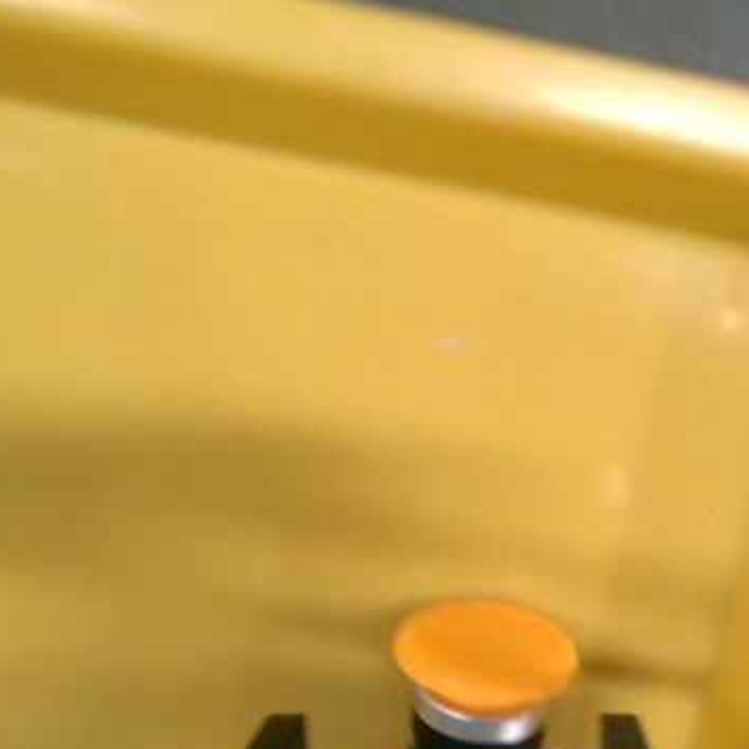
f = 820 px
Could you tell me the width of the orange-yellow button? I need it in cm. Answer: 4cm
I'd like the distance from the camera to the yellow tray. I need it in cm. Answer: 18cm
